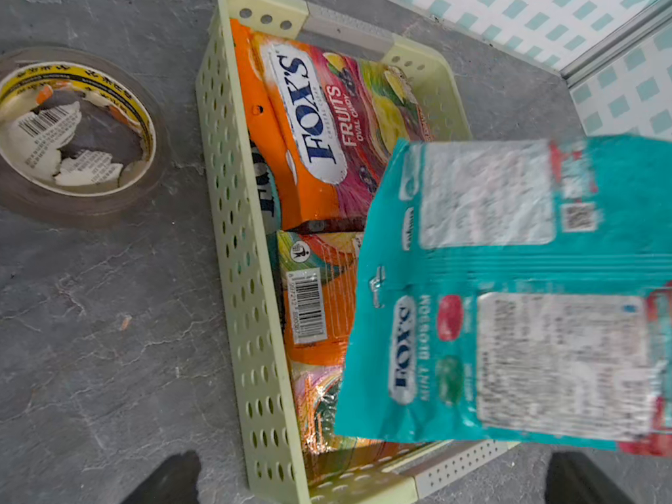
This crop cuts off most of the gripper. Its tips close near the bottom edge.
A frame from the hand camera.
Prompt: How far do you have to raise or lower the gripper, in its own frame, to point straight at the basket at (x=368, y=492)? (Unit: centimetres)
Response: 11.9 cm down

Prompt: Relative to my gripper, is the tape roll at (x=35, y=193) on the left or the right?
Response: left

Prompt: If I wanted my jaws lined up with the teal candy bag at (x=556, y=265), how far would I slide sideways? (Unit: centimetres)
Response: 7.4 cm right

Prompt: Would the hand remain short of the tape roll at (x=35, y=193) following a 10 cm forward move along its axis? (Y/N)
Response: Y

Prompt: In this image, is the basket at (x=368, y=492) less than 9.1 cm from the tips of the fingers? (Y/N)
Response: N

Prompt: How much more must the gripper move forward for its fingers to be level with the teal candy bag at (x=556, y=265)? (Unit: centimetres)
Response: 8.6 cm

